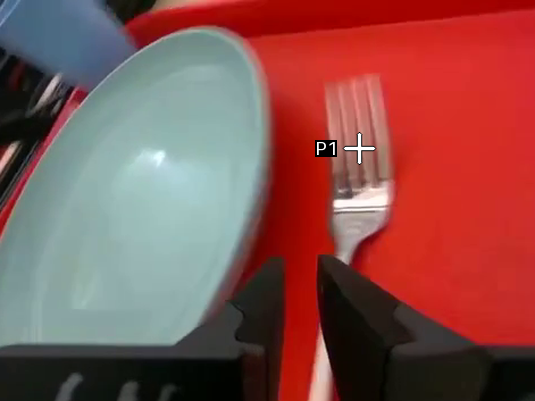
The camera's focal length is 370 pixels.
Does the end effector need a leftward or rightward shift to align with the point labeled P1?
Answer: right
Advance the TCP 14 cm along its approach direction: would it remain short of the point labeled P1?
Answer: No
